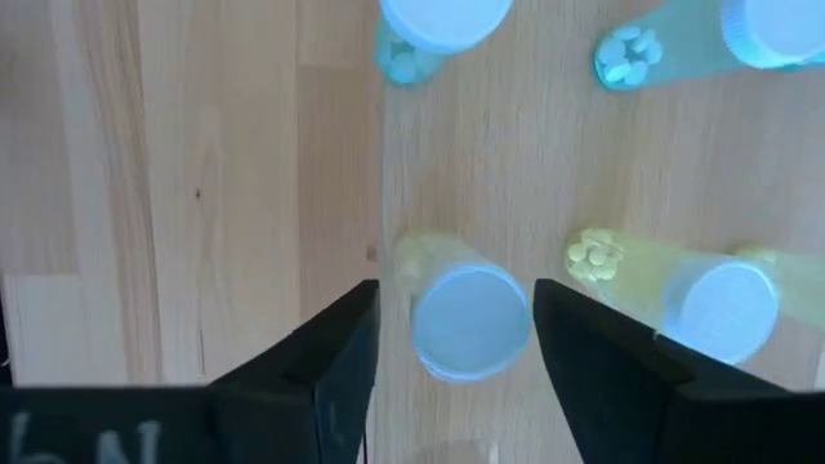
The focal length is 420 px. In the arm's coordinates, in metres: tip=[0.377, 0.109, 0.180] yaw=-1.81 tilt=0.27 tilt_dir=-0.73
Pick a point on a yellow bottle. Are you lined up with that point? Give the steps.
Yellow bottle: at (471, 322)
Spot straight below the gripper: (450, 301)
Gap right in the image: about 0.000 m
Gap up in the image: about 0.001 m
Image right, in the arm's axes = (cos(yaw), sin(yaw)) = (cos(-1.81), sin(-1.81)) = (-0.237, -0.972)
Image up, in the arm's axes = (-sin(yaw), cos(yaw)) = (0.972, -0.237)
Move = gap right * image right + gap up * image up = 0.000 * (-0.237, -0.972) + 0.001 * (0.972, -0.237) = (0.001, 0.000) m
Target = tip + move = (0.377, 0.109) + (0.001, 0.000) = (0.378, 0.109) m
Length of the move = sqrt(0.001^2 + 0.000^2) = 0.001 m
Lined up (within 0.02 m)? 0.001 < 0.02, so yes
